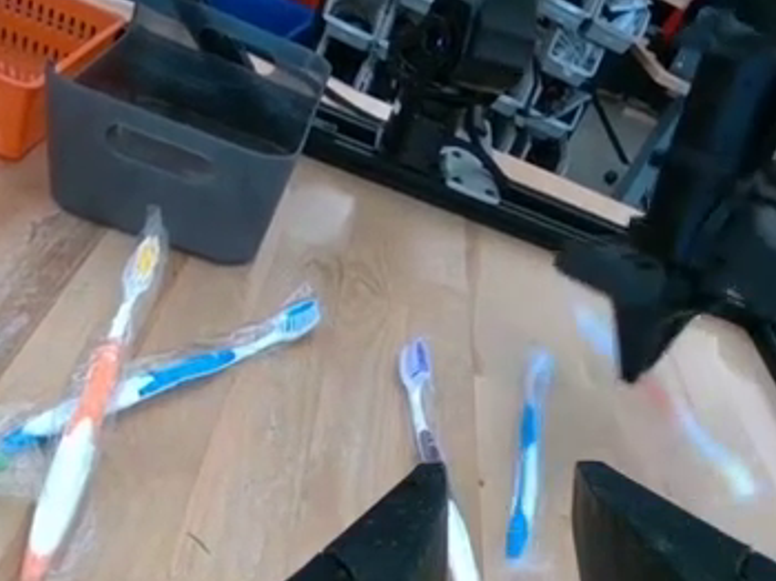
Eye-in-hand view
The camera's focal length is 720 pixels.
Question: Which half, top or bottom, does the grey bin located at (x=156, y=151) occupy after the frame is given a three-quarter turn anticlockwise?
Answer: Top.

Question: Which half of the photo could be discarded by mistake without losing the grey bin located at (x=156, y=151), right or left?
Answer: Right.

